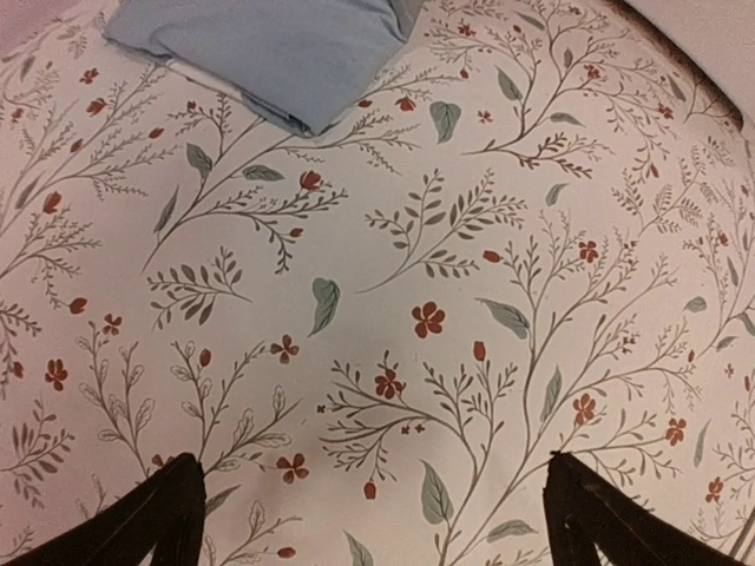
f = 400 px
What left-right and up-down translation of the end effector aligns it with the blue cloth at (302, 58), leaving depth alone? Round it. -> Left by 0.05 m; up by 0.12 m
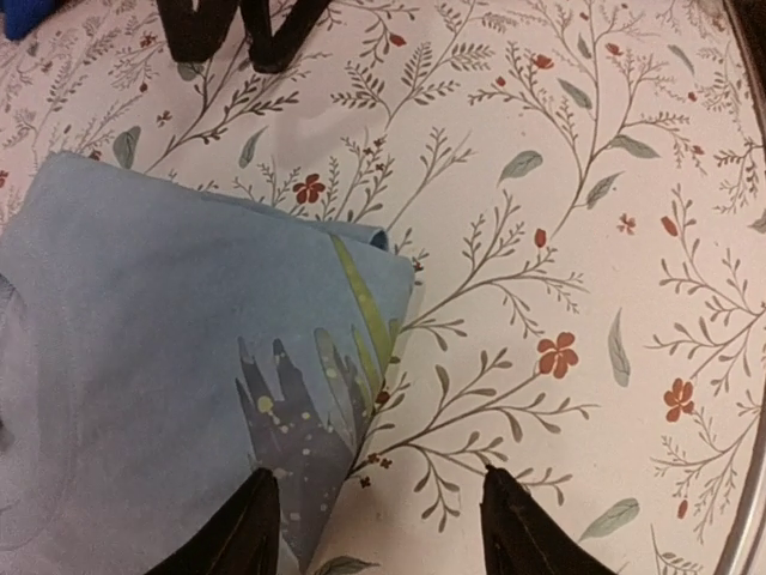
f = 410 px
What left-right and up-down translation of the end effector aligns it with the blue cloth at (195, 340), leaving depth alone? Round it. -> Left by 0.06 m; up by 0.01 m
